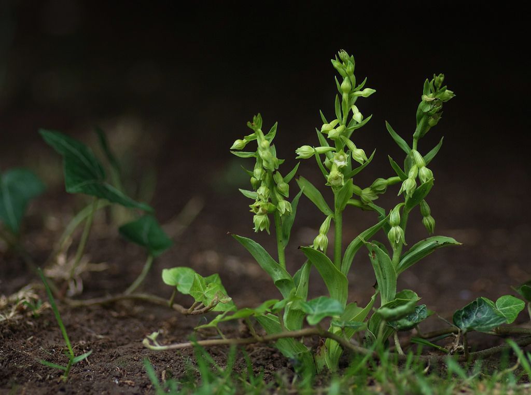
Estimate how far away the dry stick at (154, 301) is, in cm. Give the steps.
Edge pixels: (66, 301), (217, 305)
Physical size ≈ 7.9 cm
Apparent size = √((217 - 66)² + (305 - 301)²) = 151 px
Focal length ≈ 2580 px
Distance = focal length · physical size / apparent size = 2580 · 7.9 / 151 = 135.0 cm
